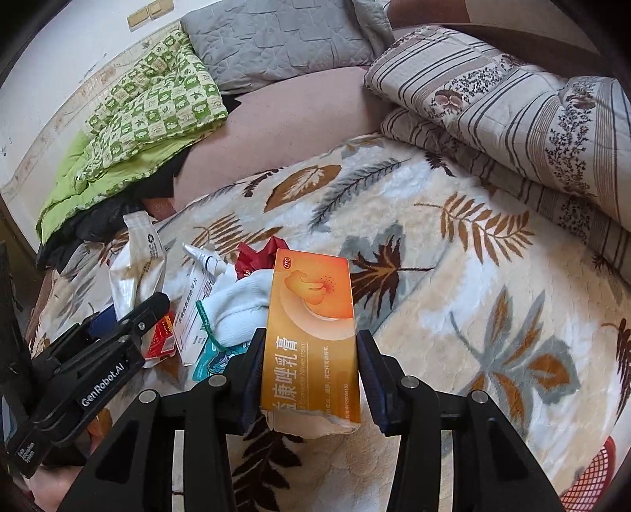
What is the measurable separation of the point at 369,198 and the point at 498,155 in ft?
0.703

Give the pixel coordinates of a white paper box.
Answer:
(195, 311)

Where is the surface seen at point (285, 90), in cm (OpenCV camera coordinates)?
(-6.4, -45.0, 47.4)

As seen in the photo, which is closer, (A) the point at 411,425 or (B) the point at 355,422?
(A) the point at 411,425

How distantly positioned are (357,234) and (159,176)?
0.500 metres

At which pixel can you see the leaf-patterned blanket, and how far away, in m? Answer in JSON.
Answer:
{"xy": [454, 244], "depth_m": 0.230}

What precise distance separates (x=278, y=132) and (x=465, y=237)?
457 mm

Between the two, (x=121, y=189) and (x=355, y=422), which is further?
(x=121, y=189)

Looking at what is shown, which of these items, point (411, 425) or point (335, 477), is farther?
point (335, 477)

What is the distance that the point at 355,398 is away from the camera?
0.088 metres

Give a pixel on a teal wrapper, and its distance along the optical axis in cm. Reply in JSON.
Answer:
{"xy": [211, 360], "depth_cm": 18.8}

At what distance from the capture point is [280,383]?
0.281ft

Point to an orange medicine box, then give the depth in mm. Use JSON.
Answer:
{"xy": [312, 335], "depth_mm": 98}

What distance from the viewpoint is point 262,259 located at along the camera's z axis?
0.808ft

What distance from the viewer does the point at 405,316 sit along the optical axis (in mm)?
193

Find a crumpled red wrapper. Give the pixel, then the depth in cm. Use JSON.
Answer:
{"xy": [256, 254], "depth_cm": 26.3}

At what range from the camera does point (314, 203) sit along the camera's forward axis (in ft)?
1.163

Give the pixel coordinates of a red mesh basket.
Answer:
[592,479]

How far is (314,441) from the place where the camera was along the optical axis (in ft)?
0.460

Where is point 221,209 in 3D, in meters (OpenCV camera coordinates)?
(-0.168, -0.117, 0.420)

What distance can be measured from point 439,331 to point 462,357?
30 mm

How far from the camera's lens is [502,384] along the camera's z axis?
126 millimetres

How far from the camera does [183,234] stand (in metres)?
0.392
